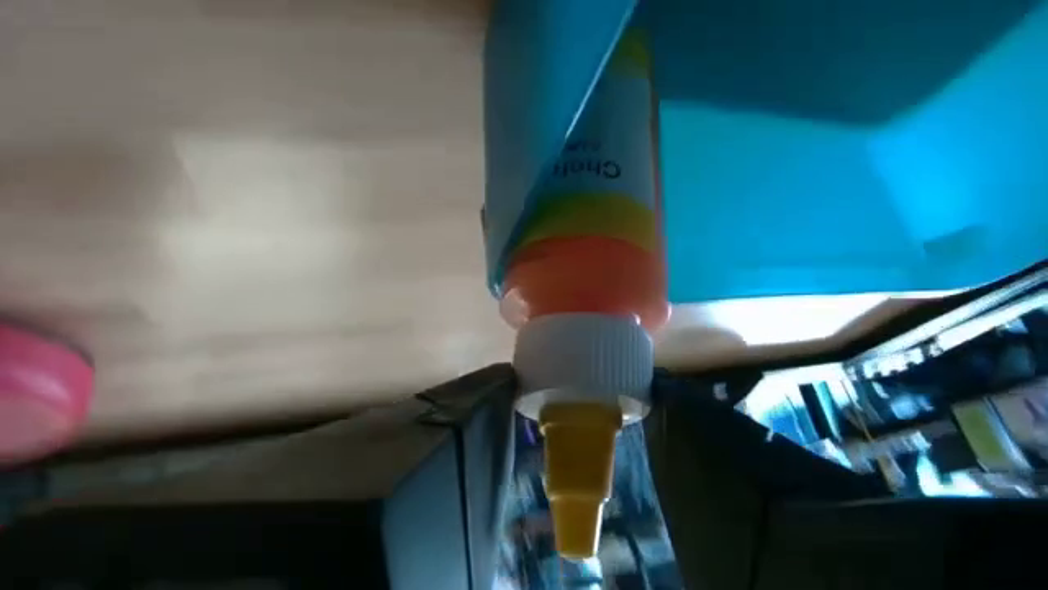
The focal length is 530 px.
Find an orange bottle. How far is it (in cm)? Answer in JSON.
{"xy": [583, 284], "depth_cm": 9.8}
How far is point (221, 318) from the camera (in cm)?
24.3
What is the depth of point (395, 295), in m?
0.254
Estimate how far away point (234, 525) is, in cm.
3.6
